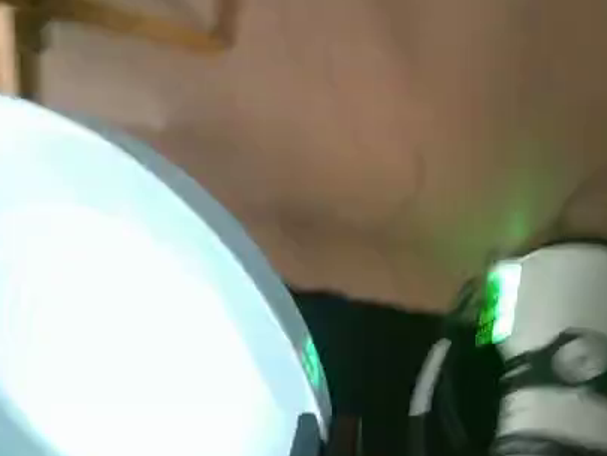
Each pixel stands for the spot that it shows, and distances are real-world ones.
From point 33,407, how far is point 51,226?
0.253 feet

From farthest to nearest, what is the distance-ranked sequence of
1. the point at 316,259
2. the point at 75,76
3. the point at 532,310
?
the point at 316,259
the point at 75,76
the point at 532,310

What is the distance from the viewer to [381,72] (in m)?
0.445

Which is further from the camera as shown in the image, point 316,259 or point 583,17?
point 316,259

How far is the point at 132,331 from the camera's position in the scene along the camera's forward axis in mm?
177

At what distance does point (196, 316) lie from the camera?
164 mm

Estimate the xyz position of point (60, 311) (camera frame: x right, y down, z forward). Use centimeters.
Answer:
(-7.4, 2.6, 18.5)

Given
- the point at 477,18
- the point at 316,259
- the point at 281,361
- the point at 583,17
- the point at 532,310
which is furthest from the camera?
the point at 316,259

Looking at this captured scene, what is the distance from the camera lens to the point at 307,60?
46.3 centimetres

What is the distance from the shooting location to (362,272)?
753mm

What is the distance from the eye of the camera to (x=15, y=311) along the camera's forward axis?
0.192 m

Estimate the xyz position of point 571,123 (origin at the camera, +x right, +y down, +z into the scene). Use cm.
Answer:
(20.1, -7.9, 41.7)

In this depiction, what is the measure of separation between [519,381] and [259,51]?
0.385m

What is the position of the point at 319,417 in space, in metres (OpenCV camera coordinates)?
(0.004, 0.046, 0.141)

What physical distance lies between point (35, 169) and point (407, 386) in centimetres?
64.5

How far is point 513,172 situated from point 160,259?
0.399m

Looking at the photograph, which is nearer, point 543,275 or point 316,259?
point 543,275

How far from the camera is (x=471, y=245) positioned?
610mm

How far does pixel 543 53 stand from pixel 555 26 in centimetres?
2.2

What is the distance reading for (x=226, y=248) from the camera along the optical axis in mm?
135

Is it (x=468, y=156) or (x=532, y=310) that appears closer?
(x=468, y=156)

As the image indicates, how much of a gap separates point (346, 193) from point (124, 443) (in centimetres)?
43.3

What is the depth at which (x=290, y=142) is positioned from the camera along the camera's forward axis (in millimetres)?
565
